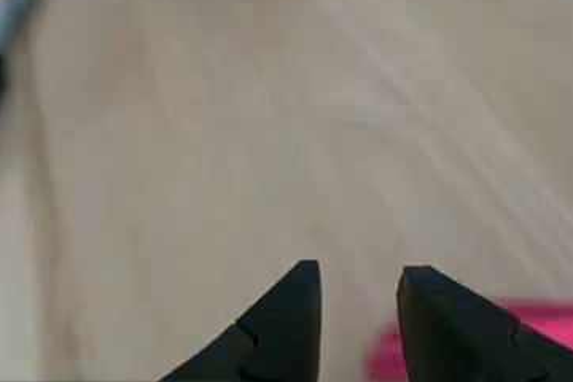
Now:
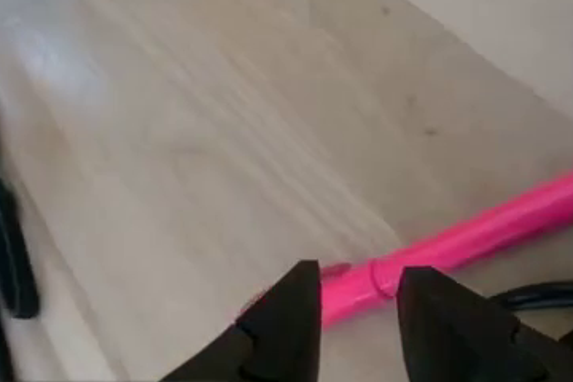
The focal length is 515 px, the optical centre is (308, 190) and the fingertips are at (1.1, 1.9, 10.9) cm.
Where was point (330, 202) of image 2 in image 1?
[563, 242]
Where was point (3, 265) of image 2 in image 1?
out of view
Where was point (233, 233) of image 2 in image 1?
[395, 228]
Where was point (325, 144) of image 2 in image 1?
out of view
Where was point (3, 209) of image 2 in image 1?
out of view
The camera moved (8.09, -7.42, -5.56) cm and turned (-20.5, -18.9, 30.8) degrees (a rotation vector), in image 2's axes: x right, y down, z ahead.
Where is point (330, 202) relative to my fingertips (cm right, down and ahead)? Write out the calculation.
Same point in image 1: (563, 242)
Lens distortion: small
With the camera's turn undone = (563, 242) rotated by (20.5, 18.9, -30.8) degrees = (787, -203)
Parallax in x = 787 - 330 = 457 px
Pixels from centre = 787 - 308 = 479 px
Depth = (focal length * move right - pixels from centre * move ahead) / parallax = (515 * 8.09 - 479 * (-5.56)) / 457 = (4166.35 - (-2663.24)) / 457 = 6829.59 / 457 = 14.9 cm
Right of the camera = (x - centre x) * depth / focal length = (330 - 308) * 14.9 / 515 = 0.6 cm
Down from the camera = (y - centre y) * depth / focal length = (202 - 190) * 14.9 / 515 = 0.3 cm
From the fingertips = (right, down, depth) - fingertips = (0.6, 0.3, 14.9) - (1.1, 1.9, 10.9) = (-0.5, -1.6, 4.0) cm
Would closing now pinch that exact spot? no
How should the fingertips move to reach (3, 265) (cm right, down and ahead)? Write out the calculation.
Same point in image 1: out of view, so can't triangulate
Depth: about 28.2 cm
Right of the camera: about -16.9 cm
Down from the camera: about 4.1 cm
From the fingertips = (right, down, depth) - fingertips = (-16.9, 4.1, 28.2) - (1.1, 1.9, 10.9) = (-18.0, 2.2, 17.3) cm
Would closing now pinch that exact spot? no
